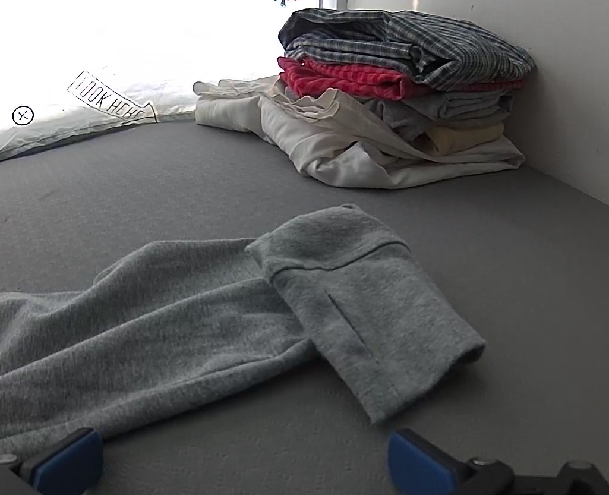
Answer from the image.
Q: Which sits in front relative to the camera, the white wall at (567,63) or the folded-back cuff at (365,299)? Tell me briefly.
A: The folded-back cuff sits closer.
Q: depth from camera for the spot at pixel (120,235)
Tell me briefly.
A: Roughly 0.281 m.
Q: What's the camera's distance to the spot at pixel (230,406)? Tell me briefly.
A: That's 0.159 m.
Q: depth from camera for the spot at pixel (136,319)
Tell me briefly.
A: 0.181 m.
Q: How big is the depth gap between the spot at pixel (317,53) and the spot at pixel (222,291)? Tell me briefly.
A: About 0.228 m.
